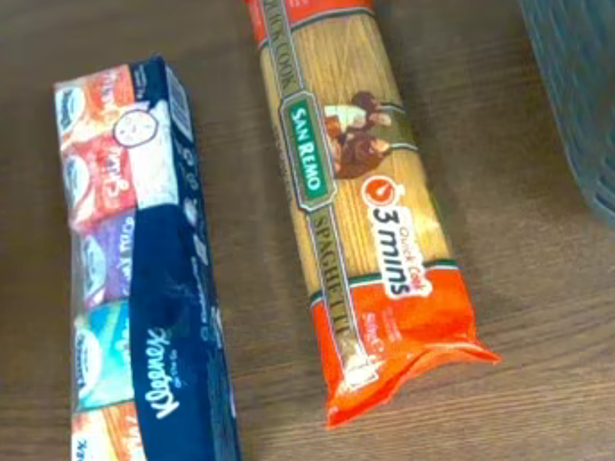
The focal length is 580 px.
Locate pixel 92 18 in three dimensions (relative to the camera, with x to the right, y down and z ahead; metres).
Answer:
(-0.172, -0.170, 0.485)

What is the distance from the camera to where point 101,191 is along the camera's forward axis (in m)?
0.348

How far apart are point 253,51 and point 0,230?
0.224 meters

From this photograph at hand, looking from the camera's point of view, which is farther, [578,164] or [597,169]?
[578,164]

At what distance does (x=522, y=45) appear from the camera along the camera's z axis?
1.223ft

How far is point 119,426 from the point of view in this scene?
0.295m

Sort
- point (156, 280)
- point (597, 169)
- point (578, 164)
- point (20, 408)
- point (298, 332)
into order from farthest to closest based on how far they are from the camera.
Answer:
point (20, 408) > point (298, 332) > point (156, 280) > point (578, 164) > point (597, 169)

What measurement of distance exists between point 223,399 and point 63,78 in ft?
0.966

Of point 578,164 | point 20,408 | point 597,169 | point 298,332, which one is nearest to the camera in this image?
point 597,169

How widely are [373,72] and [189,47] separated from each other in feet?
0.528

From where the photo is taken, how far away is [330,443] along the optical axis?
0.320 m

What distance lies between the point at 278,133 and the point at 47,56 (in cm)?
23.7

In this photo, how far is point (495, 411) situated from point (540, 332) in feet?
0.163

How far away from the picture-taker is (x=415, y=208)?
0.322m

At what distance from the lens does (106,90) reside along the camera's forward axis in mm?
375

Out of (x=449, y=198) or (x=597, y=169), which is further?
(x=449, y=198)

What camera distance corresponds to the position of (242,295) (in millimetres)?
366

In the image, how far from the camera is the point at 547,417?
11.58 inches

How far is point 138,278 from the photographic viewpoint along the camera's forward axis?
0.321 m

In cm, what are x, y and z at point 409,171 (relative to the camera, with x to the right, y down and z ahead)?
(5.9, -3.4, 33.2)

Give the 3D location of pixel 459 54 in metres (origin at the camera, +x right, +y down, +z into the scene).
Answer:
(0.102, -0.117, 0.383)

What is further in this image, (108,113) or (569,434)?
(108,113)

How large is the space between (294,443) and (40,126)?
0.309 metres
